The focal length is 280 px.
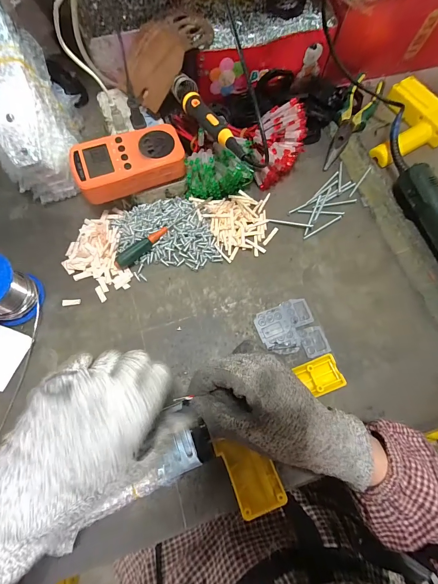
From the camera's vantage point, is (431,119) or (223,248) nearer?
(223,248)

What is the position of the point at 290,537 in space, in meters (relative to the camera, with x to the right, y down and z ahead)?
(0.090, 0.312, 0.360)

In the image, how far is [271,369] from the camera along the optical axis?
0.729ft

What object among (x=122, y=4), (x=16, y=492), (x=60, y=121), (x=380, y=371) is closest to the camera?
(x=16, y=492)

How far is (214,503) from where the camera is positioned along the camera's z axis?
0.274 meters

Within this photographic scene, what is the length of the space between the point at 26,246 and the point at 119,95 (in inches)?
9.82

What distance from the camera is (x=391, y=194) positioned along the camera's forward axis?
1.325 ft

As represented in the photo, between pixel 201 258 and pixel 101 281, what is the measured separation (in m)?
0.124

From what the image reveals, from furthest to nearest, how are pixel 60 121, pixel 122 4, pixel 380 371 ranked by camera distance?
pixel 122 4 → pixel 60 121 → pixel 380 371

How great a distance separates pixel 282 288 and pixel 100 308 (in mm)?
221

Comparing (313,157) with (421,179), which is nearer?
(421,179)

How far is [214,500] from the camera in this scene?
0.901 ft

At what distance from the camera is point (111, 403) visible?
0.184 metres

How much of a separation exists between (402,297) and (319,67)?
0.358 metres

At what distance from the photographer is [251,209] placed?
38.2cm

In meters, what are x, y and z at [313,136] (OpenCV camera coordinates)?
(0.142, -0.232, 0.425)

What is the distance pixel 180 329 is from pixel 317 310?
0.167 metres

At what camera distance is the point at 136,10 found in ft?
1.366

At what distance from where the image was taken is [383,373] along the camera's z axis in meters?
0.320

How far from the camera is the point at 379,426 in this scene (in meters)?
0.260

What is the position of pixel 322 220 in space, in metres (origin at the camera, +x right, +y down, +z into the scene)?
(0.137, -0.095, 0.377)

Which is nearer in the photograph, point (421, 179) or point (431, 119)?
point (421, 179)

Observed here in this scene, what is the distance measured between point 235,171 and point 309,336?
0.225 meters
